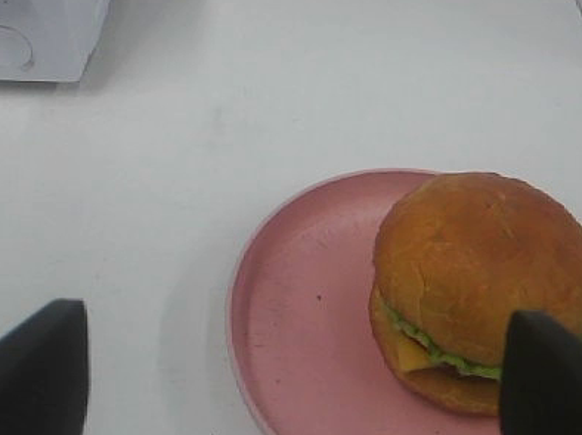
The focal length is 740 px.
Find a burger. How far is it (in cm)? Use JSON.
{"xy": [485, 285], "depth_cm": 29.8}
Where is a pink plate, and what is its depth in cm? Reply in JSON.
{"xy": [305, 345], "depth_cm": 38.6}
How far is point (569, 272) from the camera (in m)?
0.296
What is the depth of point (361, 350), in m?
0.386
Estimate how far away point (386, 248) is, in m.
0.329
